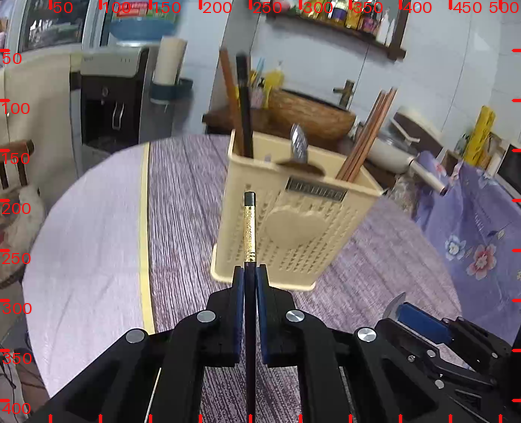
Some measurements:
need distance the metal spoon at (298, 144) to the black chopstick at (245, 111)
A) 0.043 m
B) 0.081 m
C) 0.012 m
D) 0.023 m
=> B
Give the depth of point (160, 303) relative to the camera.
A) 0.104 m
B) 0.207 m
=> B
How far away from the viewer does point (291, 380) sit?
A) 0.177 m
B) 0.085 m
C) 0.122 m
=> A
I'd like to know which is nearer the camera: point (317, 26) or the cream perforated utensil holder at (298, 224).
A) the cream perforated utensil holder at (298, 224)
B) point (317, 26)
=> A
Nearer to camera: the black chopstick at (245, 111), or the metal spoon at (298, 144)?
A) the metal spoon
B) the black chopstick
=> B
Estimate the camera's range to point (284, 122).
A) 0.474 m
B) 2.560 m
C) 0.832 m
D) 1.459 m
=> C
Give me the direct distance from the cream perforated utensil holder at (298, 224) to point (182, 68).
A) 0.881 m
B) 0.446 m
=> A
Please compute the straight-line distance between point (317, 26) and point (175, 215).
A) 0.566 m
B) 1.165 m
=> B
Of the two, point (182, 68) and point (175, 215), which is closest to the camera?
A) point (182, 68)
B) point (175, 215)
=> B
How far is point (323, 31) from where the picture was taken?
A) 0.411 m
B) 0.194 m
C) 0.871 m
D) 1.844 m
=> C
